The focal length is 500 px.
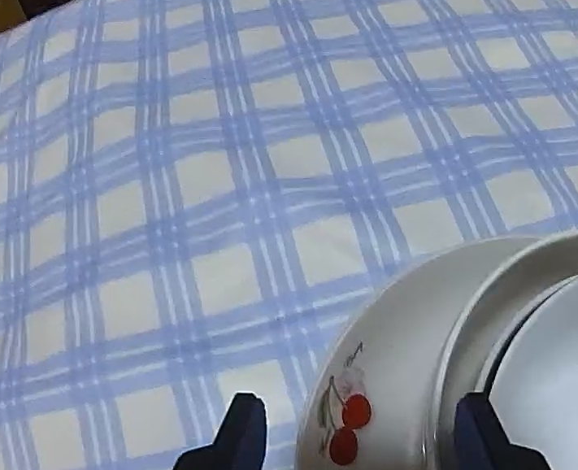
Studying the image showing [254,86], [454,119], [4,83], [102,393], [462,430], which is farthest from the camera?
[4,83]

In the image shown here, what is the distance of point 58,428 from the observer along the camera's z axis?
209mm

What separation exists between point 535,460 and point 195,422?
0.521ft

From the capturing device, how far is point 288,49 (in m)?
0.314

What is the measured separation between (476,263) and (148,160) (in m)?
0.182

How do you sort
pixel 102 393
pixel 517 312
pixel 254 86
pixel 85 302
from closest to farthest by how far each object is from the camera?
1. pixel 517 312
2. pixel 102 393
3. pixel 85 302
4. pixel 254 86

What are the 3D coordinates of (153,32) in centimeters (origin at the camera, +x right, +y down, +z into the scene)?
(-10.5, -15.1, 34.5)

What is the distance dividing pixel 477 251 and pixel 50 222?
0.749 feet

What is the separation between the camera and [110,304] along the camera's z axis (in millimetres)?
236

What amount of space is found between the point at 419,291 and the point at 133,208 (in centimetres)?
15.6

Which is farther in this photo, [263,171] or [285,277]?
[263,171]

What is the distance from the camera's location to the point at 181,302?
23.2 cm

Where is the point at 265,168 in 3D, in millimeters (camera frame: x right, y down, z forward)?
(-12, -34, 258)

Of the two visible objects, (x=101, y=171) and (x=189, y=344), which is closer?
(x=189, y=344)

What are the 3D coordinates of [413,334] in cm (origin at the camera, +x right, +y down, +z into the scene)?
(4.7, 3.8, 18.5)

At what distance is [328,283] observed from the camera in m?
0.227

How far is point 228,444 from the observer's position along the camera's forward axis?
9.4 cm

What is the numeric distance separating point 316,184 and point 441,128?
0.253ft

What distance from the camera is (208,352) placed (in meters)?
0.220

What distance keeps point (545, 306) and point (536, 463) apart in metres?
0.057

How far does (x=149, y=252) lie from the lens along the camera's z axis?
9.66 inches

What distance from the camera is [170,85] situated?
1.003 feet

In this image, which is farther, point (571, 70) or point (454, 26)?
point (454, 26)
